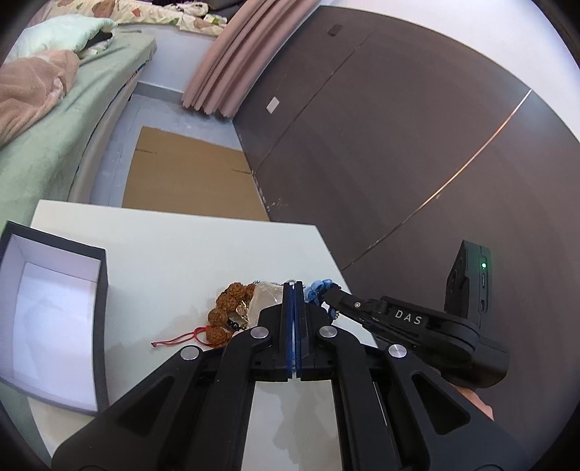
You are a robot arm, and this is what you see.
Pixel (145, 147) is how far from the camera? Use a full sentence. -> Relative to the camera, pixel (145, 147) sits at a depth of 879 millimeters.
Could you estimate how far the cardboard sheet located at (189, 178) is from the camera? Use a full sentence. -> The z-distance from the camera to the cardboard sheet located at (189, 178) is 948 millimeters.
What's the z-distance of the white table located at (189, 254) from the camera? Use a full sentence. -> The depth of the white table located at (189, 254) is 233 millimeters.
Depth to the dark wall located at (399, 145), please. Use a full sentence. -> The dark wall located at (399, 145) appears at a camera distance of 656 millimeters.
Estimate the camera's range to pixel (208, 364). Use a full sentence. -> The camera is separated from pixel (208, 364) by 66 millimeters.
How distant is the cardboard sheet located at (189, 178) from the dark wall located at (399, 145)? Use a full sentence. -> The distance of the dark wall located at (399, 145) from the cardboard sheet located at (189, 178) is about 895 millimeters.
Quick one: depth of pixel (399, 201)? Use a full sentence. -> From the lens, pixel (399, 201) is about 654 millimeters away.
